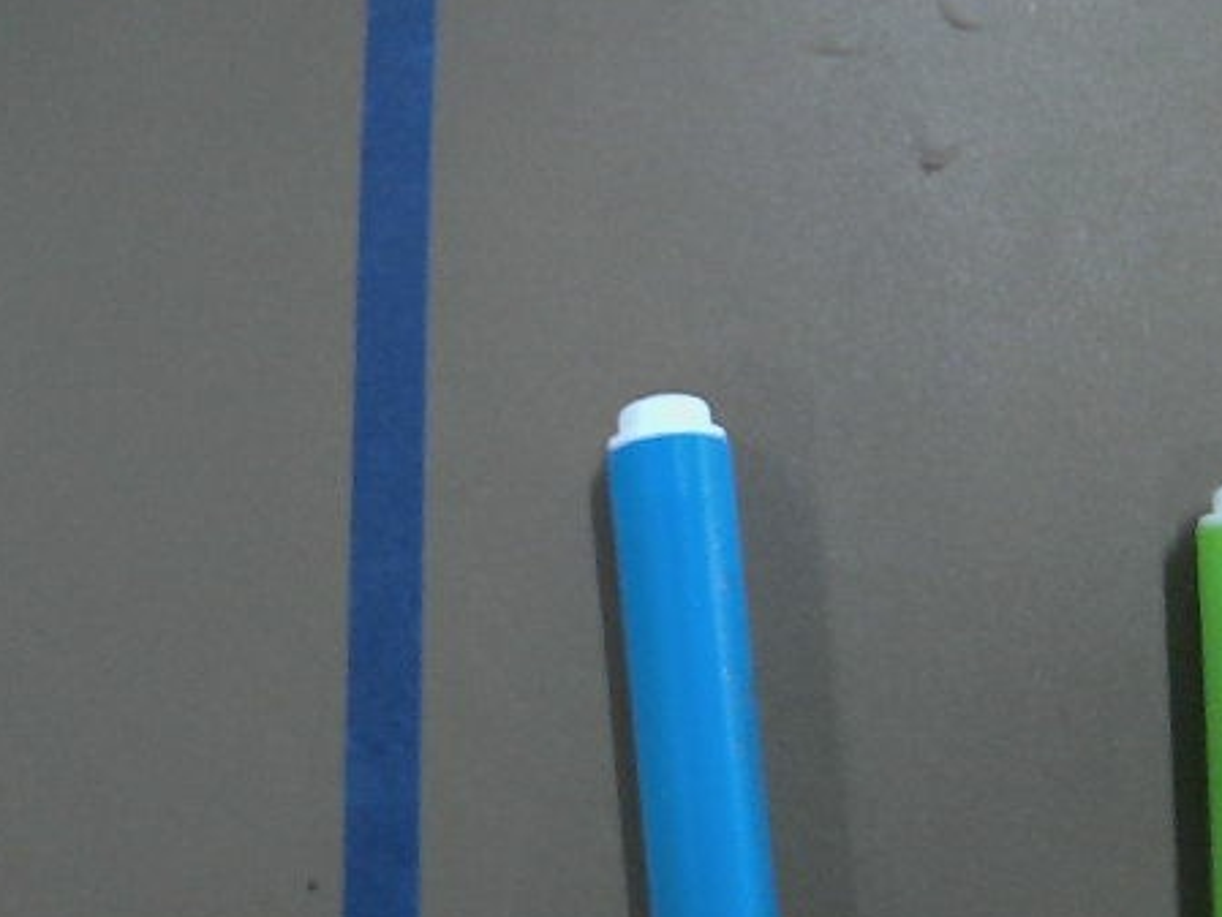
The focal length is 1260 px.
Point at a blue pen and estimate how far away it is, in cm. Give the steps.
Location: (670, 466)
Edges: (643, 802), (762, 791)
Size in the image = √((762 - 643)² + (802 - 791)²) = 120 px
True size ≈ 1.4 cm
Depth = focal length · true size / size in the image = 1260 · 1.4 / 120 = 14.7 cm
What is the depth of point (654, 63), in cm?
17.7
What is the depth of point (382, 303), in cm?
17.4
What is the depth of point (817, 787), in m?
0.162
